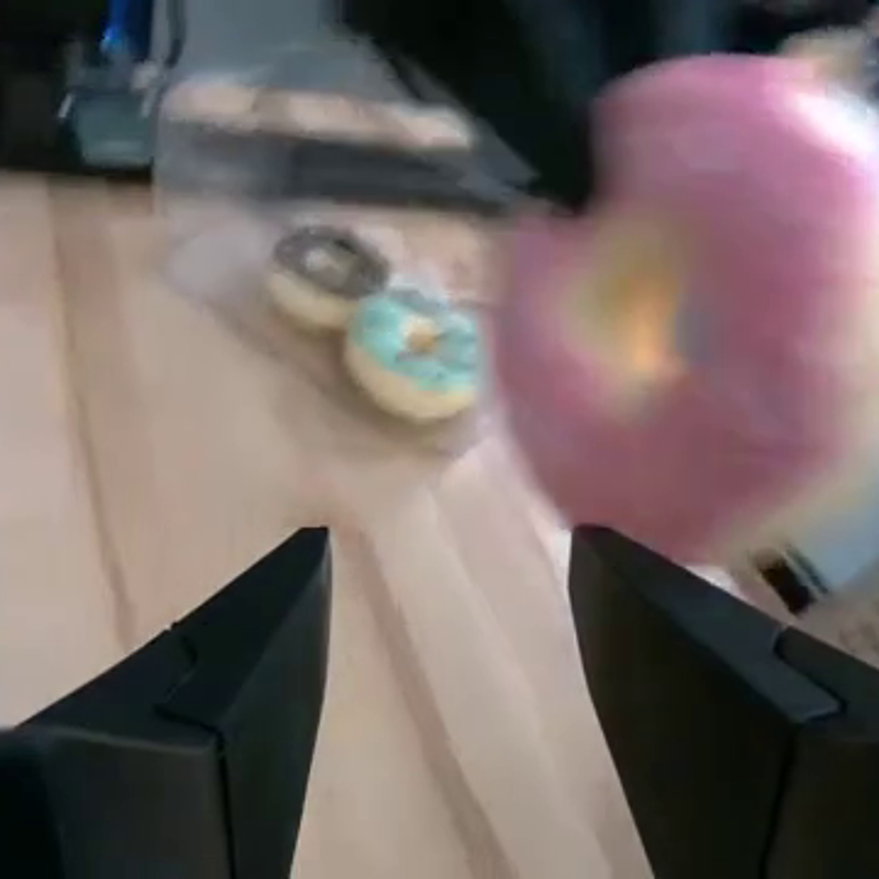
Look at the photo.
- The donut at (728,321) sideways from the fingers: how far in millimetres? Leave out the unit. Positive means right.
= 37
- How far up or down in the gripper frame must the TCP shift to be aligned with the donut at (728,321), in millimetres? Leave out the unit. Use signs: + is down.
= -31
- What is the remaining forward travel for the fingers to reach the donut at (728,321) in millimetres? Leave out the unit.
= 15
